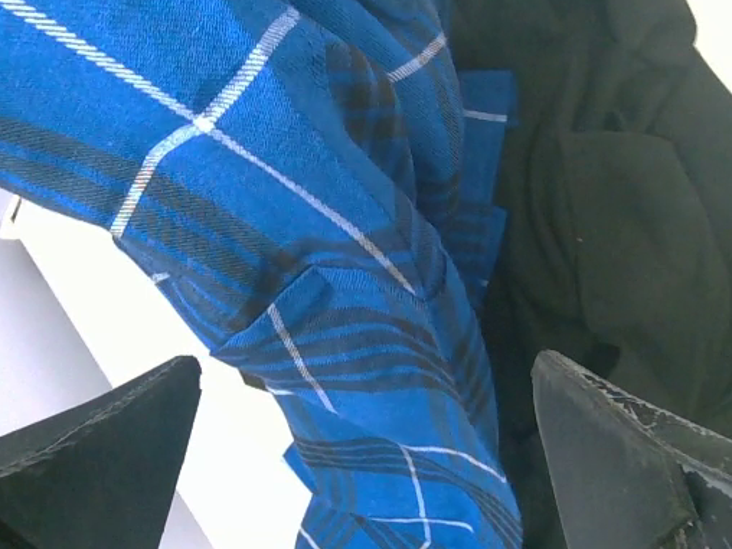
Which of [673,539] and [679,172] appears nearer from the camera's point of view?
[673,539]

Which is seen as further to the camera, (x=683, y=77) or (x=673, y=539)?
(x=683, y=77)

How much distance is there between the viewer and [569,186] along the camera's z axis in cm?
25.9

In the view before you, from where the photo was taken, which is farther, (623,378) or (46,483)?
(623,378)

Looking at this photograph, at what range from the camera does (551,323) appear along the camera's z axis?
0.27 m

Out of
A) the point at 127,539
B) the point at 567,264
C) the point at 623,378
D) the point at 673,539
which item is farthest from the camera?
the point at 567,264

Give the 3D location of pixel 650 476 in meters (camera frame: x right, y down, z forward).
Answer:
(0.043, 0.030, 0.081)

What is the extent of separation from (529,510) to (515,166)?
184 mm

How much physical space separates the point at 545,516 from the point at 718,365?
0.395 feet

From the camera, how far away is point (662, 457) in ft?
0.26

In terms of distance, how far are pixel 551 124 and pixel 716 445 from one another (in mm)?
207

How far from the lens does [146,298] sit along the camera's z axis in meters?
0.51

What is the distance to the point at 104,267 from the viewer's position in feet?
1.78

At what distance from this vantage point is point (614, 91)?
252 millimetres

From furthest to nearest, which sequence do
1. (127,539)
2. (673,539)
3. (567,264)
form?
(567,264), (127,539), (673,539)

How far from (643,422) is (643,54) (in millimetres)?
211

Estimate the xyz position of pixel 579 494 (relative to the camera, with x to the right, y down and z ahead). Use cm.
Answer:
(4.3, 4.5, 11.1)

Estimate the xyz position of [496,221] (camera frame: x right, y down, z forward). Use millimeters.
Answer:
(65, -27, 277)

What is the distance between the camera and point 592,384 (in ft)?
0.37

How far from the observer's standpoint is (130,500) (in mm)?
110

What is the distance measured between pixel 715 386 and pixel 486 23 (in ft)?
0.66

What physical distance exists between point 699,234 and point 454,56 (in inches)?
5.68

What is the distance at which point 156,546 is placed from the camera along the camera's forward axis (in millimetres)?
122
